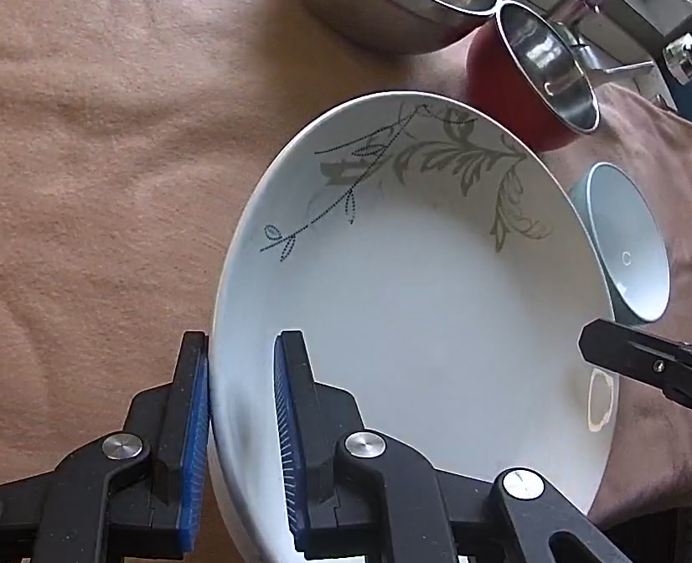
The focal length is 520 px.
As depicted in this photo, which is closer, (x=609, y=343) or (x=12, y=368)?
(x=12, y=368)

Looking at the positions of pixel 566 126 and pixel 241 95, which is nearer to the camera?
pixel 241 95

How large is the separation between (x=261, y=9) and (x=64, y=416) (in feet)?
0.794

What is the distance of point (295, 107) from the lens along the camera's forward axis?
25.6 centimetres

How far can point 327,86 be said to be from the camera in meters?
0.273

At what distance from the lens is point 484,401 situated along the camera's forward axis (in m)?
0.191

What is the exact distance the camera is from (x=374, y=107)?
0.158 meters

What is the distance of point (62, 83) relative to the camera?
0.191m

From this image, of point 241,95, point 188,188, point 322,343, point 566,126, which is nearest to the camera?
point 322,343

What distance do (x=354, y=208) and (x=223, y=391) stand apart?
8.4 cm

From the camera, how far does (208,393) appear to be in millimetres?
109

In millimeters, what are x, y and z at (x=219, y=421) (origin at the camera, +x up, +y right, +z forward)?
(-32, -27, 109)

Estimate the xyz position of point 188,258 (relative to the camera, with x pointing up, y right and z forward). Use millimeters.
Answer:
(9, -65, 206)

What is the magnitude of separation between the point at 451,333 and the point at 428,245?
0.111 ft

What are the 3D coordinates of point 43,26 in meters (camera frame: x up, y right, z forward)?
(0.122, -0.142, 0.194)

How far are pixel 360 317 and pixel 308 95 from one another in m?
0.148

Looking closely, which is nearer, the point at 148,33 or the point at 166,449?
the point at 166,449

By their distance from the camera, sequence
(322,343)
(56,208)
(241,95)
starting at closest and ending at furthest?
(322,343), (56,208), (241,95)

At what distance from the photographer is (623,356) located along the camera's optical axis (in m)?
0.187

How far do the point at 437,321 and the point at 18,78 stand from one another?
0.205m

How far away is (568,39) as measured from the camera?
0.422 m

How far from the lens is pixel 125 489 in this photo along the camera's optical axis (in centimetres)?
7.2

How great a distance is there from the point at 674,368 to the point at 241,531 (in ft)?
0.537
